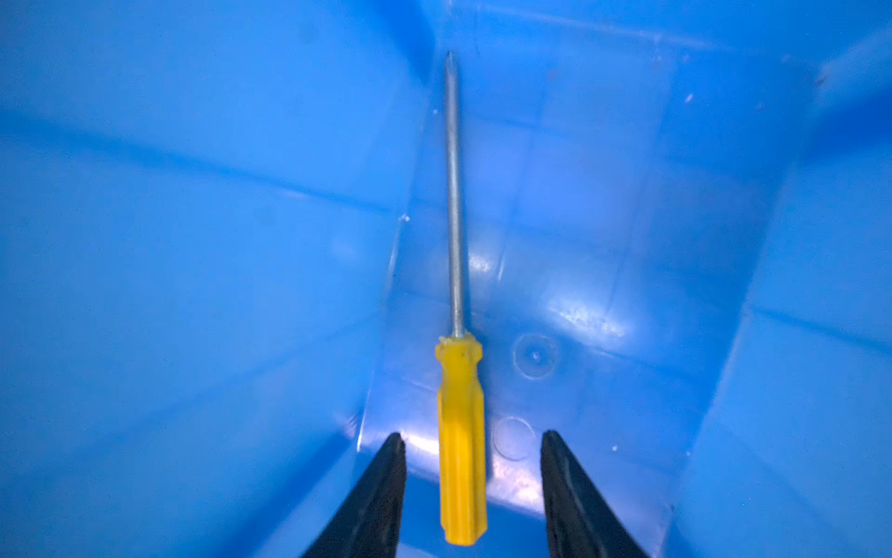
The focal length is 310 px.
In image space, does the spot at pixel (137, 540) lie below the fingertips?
Yes
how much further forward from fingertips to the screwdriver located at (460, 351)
About 26 mm
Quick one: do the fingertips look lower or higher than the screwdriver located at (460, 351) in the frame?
Lower
